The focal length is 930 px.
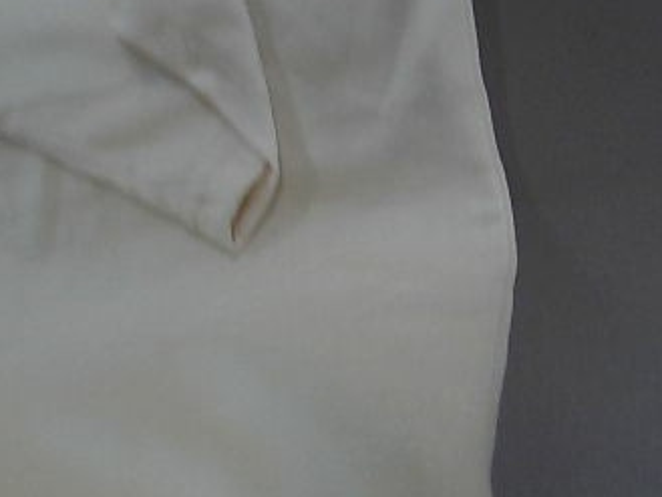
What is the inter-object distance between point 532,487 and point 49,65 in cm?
19.9

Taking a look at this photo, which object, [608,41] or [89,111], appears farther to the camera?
[89,111]

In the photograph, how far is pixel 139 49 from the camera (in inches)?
10.75

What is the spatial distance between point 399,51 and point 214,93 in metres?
0.058

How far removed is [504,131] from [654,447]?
11.0cm

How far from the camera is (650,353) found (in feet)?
0.929

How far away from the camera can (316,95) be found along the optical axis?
25.9cm

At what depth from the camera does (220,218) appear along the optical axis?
0.890 ft

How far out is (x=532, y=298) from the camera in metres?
0.289

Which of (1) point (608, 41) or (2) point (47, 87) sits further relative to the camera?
(2) point (47, 87)

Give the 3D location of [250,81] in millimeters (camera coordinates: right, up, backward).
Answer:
(-23, 48, -266)

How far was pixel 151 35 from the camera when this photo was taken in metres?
0.272

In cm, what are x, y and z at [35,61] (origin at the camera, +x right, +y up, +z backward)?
(-8.7, 5.5, -28.0)

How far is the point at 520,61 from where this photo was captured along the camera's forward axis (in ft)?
0.871

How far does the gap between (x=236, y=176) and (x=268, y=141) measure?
14 millimetres

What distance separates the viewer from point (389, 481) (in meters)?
0.203

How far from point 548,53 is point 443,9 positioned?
38 mm

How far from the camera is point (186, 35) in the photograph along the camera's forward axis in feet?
0.885

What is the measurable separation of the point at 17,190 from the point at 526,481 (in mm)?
183

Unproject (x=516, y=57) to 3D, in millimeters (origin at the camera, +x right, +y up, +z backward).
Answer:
(54, 56, -266)
